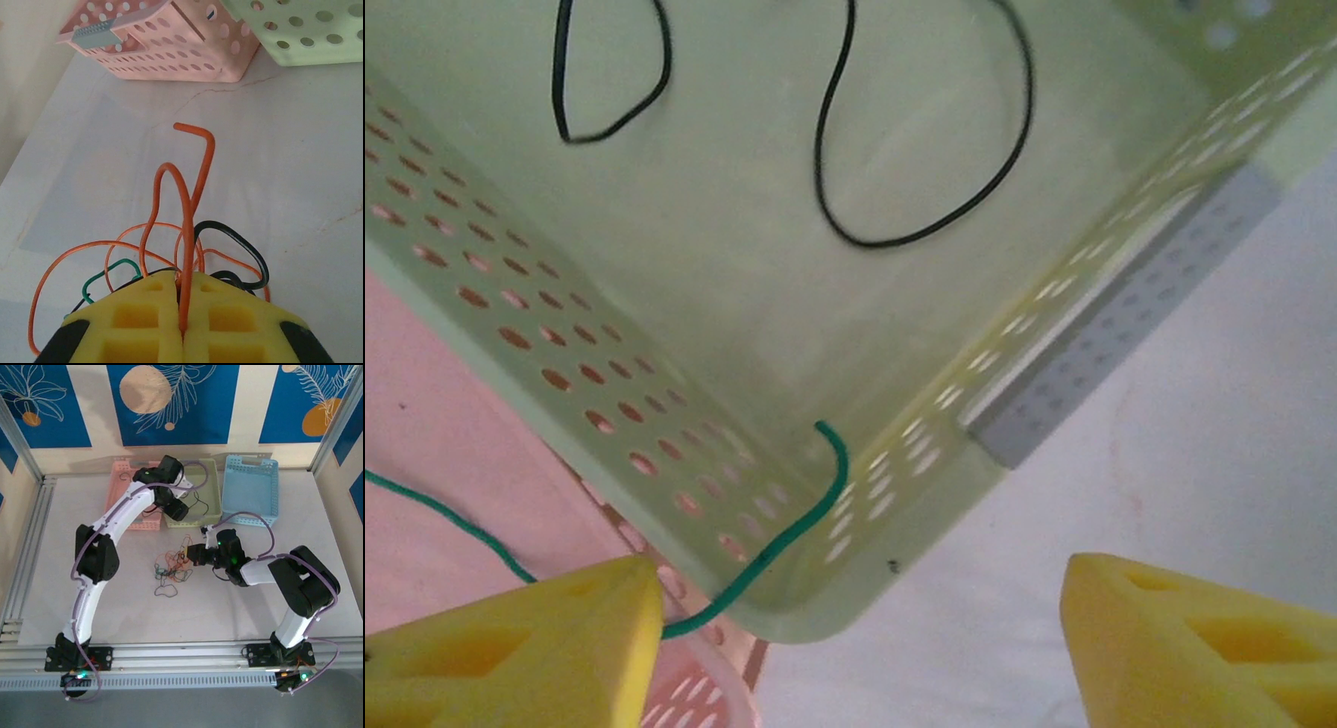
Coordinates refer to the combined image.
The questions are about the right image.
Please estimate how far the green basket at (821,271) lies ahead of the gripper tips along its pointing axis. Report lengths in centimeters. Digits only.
13.0

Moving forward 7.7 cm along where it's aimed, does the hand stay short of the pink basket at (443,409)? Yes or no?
yes

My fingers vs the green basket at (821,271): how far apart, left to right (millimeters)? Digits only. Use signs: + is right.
-13

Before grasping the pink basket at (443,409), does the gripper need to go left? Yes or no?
yes

